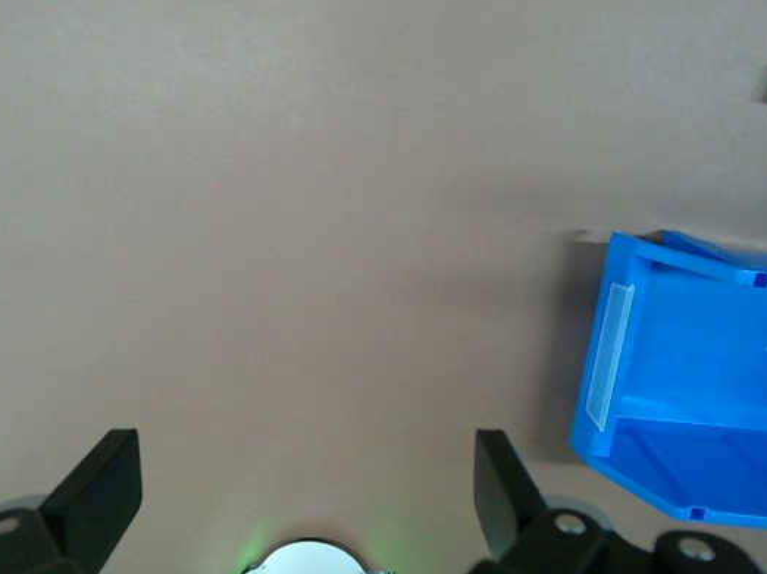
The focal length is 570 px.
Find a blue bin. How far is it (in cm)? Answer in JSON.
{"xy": [694, 414], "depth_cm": 64.9}
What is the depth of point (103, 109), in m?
0.605
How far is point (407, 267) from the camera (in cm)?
62.8
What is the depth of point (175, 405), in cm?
68.4
